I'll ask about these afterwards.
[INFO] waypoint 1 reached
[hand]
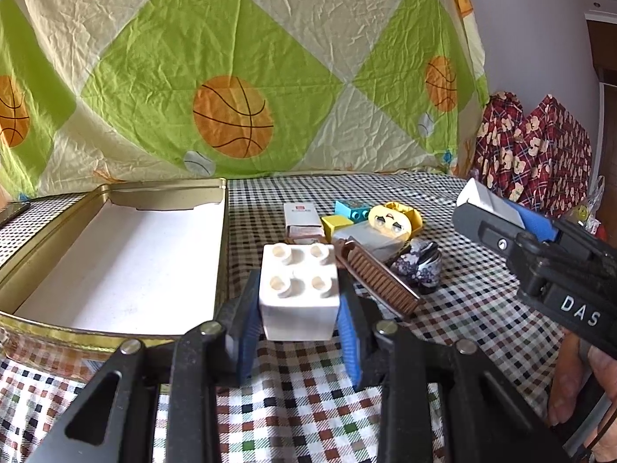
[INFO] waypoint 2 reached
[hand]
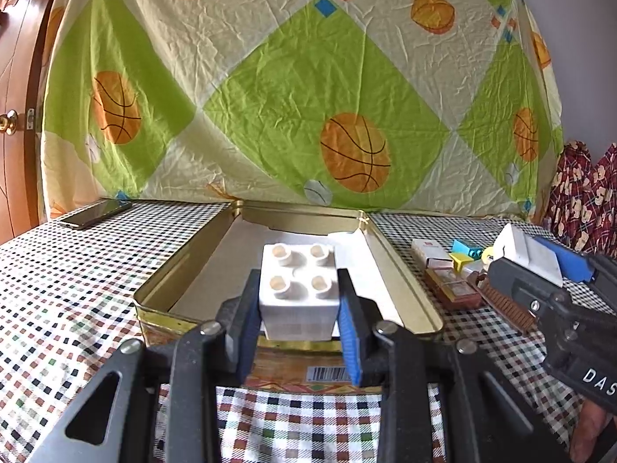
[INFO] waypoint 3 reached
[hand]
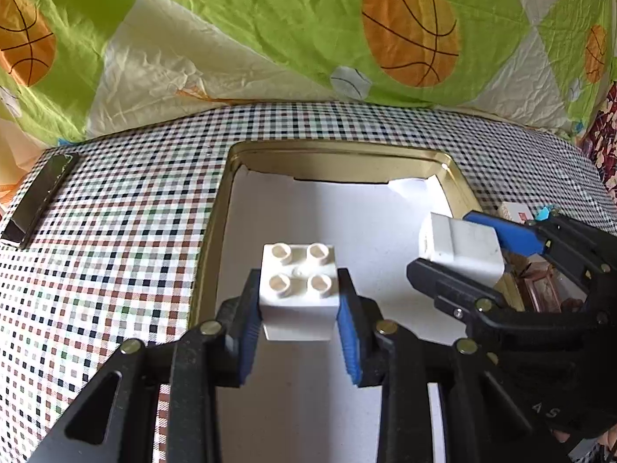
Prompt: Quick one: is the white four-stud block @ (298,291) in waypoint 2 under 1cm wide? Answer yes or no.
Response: No

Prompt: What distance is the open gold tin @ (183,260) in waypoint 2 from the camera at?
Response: Along the camera's viewing axis, the open gold tin @ (183,260) in waypoint 2 is 22.2cm out.

